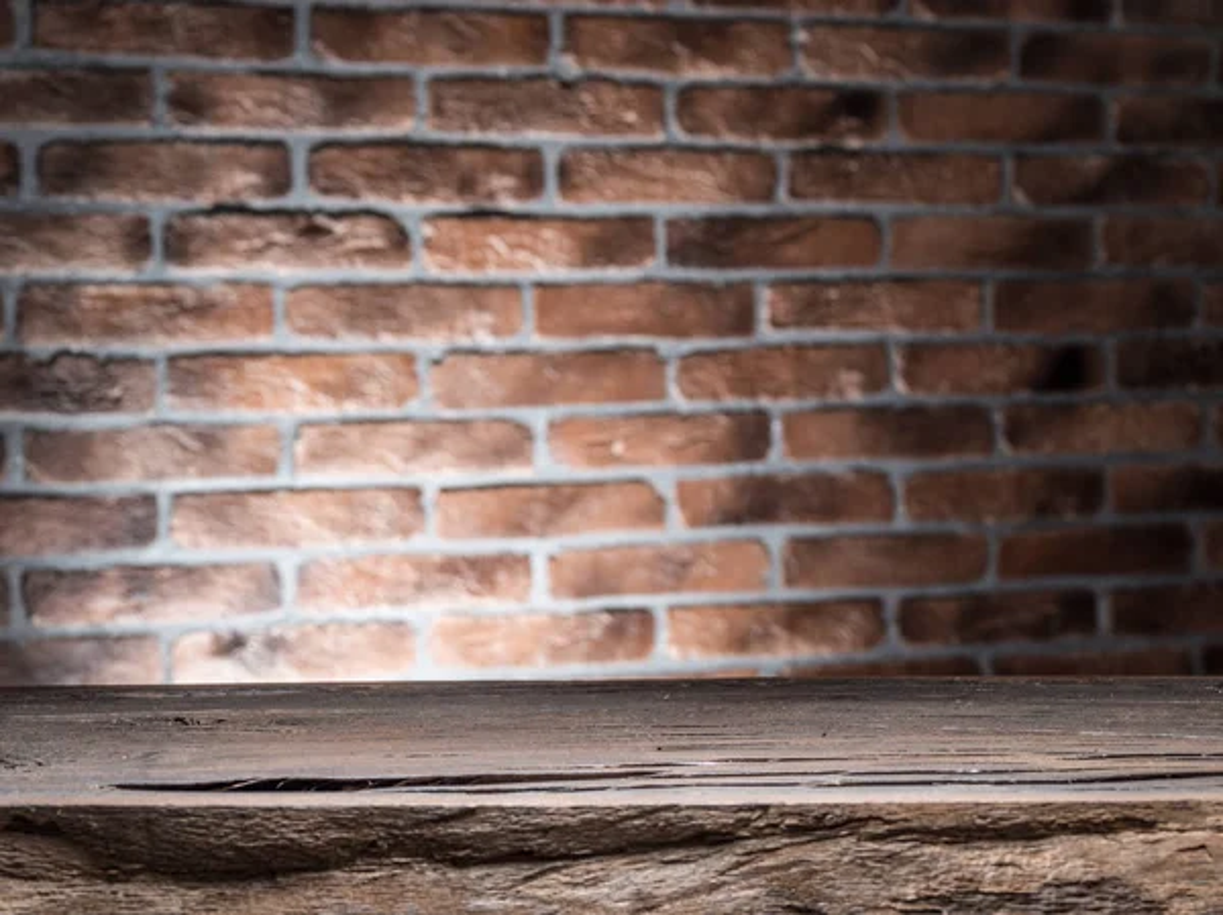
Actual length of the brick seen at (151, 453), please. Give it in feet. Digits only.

0.7

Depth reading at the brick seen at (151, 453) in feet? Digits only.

4.7

